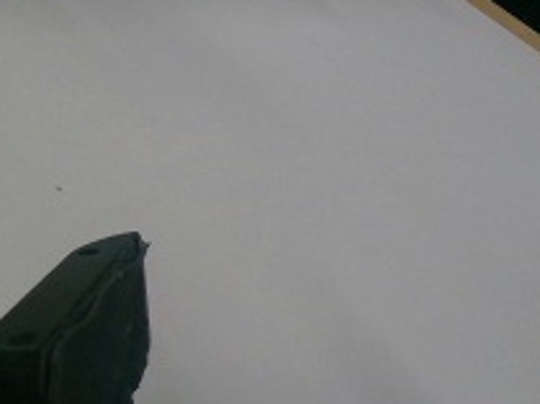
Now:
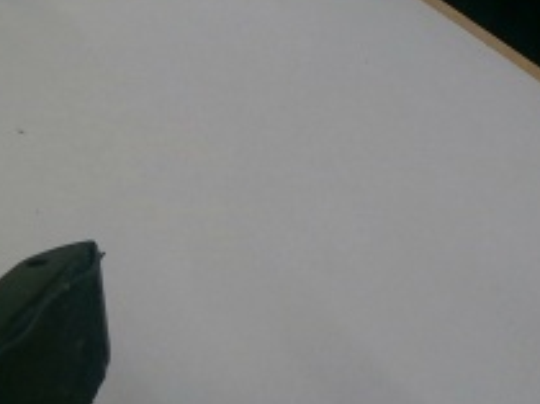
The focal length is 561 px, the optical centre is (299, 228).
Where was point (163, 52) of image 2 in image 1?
[214, 86]
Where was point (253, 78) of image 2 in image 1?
[309, 114]
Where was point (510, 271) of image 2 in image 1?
out of view
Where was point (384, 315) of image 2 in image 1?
out of view
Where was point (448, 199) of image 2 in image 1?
[523, 256]
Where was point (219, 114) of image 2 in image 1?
[271, 157]
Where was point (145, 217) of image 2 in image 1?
[185, 284]
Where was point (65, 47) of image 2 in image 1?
[111, 83]
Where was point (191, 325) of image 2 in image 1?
out of view
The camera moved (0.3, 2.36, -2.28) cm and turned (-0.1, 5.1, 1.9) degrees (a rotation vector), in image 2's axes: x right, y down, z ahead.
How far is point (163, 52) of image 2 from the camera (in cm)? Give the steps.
In image 1: (214, 86)
Lens distortion: small
Without the rotation = (214, 86) rotated by (0.1, -5.1, -1.9) degrees = (157, 86)
Disparity in y = 86 - 52 = 34 px
Pixels from centre = 86 - 228 = -142 px
Depth = (focal length · move down - pixels from centre · move ahead) / disparity = (561 · 2.36 - (-142) · (-2.28)) / 34 = (1323.96 - 323.76) / 34 = 1000.2 / 34 = 29.4 cm
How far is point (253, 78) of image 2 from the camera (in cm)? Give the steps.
In image 1: (309, 114)
Lens distortion: small
Without the rotation = (309, 114) rotated by (0.1, -5.1, -1.9) degrees = (255, 113)
Disparity in y = 113 - 78 = 35 px
Pixels from centre = 113 - 228 = -115 px
Depth = (focal length · move down - pixels from centre · move ahead) / disparity = (561 · 2.36 - (-115) · (-2.28)) / 35 = (1323.96 - 262.2) / 35 = 1061.76 / 35 = 30.3 cm
